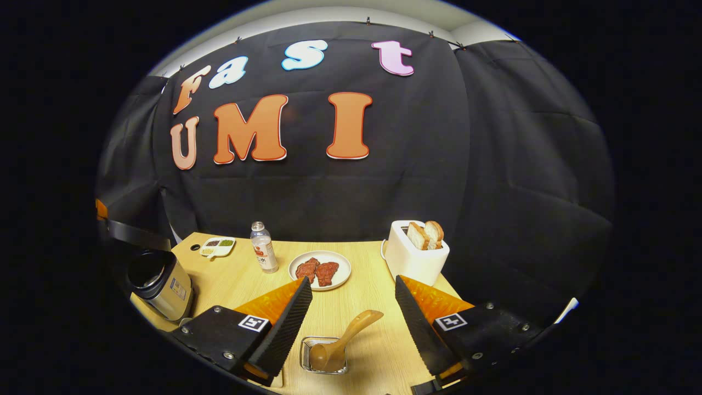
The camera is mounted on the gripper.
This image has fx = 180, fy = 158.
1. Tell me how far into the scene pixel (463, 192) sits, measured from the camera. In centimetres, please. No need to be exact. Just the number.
74
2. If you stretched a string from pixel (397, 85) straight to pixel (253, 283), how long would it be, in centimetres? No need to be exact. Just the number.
97
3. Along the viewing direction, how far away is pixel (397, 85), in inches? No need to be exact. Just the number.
22
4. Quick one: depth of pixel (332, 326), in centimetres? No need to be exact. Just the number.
31
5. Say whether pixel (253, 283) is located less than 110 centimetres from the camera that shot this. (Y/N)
Y.
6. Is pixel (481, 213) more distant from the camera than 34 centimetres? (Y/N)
Y.
